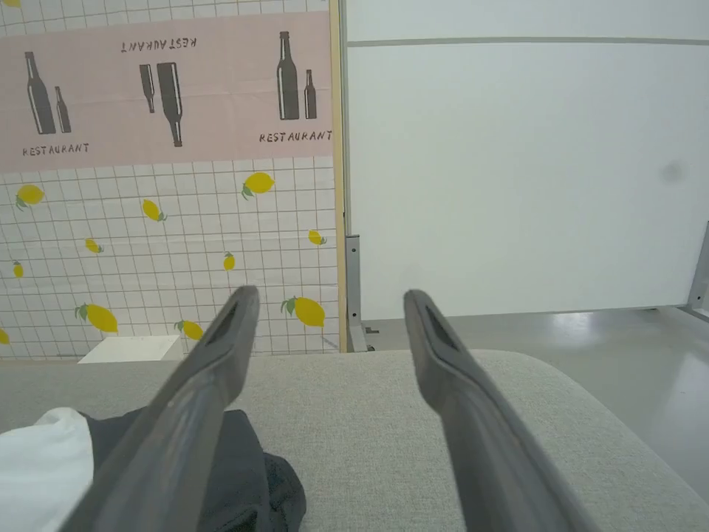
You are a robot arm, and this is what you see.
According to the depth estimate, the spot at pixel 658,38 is 99.6 centimetres from the camera.
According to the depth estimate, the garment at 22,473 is 20.1 centimetres from the camera.
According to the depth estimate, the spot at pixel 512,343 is 120.2 centimetres from the camera.
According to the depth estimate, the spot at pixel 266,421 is 37.0 centimetres from the camera.
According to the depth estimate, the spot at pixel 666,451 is 80.3 centimetres from the camera.
